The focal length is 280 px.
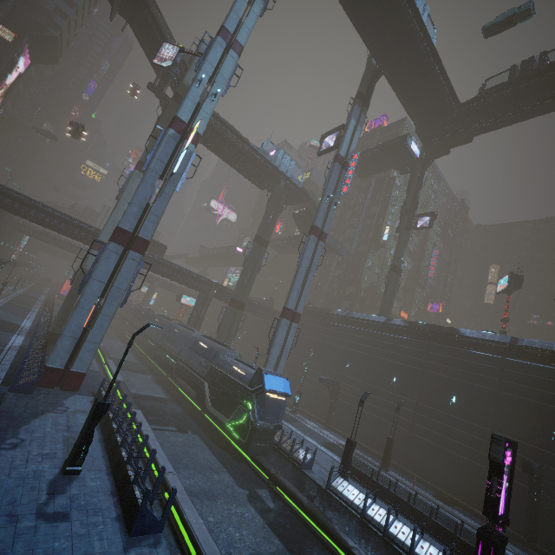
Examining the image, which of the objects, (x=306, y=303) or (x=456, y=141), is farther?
(x=306, y=303)

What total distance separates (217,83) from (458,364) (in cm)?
3195

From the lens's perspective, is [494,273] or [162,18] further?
[494,273]

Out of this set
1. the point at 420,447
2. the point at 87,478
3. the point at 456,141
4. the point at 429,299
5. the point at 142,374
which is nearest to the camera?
the point at 87,478

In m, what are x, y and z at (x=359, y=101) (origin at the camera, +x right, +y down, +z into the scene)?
(9.61, -20.69, 32.53)

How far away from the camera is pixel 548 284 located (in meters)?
69.7

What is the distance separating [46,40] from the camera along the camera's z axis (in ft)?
167

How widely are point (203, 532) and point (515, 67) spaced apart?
163 ft

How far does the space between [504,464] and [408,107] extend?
40.4 m

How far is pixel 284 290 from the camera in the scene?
238ft

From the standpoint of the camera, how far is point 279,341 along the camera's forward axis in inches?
1027

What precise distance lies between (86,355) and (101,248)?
261 inches

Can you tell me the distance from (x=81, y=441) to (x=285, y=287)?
63.7m

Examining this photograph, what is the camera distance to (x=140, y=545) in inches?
313

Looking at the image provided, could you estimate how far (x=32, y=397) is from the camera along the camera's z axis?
14180 millimetres

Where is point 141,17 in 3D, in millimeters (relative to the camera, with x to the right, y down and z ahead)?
(-14886, -28488, 30438)

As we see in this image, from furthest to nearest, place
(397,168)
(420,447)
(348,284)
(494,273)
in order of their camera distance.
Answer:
(494,273) > (348,284) > (397,168) > (420,447)

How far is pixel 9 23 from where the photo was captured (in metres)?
46.7

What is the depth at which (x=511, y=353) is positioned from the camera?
23766mm

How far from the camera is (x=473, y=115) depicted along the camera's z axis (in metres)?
35.0

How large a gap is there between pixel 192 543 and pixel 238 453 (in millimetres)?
9224

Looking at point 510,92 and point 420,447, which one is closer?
point 420,447

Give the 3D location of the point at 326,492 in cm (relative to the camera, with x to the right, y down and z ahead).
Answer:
(272, 1197, 1541)
